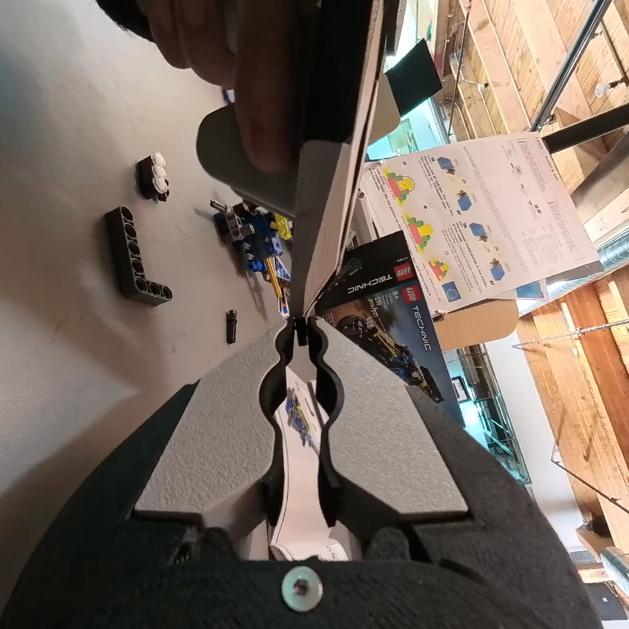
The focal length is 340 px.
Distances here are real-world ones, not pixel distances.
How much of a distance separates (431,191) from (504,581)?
2.087ft

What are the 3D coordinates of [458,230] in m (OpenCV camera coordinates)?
(0.239, -0.134, 0.601)

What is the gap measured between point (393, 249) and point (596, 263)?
481mm

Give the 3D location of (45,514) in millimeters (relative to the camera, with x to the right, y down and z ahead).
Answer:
(-71, 53, 82)

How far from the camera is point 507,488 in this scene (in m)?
0.066

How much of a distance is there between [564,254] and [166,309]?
0.722 m

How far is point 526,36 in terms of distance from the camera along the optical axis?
4.559 metres

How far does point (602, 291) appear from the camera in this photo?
4703 millimetres

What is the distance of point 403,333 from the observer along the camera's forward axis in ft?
1.426

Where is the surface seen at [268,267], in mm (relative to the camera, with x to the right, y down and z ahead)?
(-37, -35, 277)

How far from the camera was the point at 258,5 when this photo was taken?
109 millimetres

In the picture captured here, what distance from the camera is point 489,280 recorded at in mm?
584

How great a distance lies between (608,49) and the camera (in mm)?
3754

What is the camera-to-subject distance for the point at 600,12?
3.159m

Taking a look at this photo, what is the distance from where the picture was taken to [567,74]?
148.08 inches

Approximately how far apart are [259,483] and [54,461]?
0.068 meters

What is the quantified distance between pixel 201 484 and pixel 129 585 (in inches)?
0.80

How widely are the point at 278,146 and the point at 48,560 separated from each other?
121mm
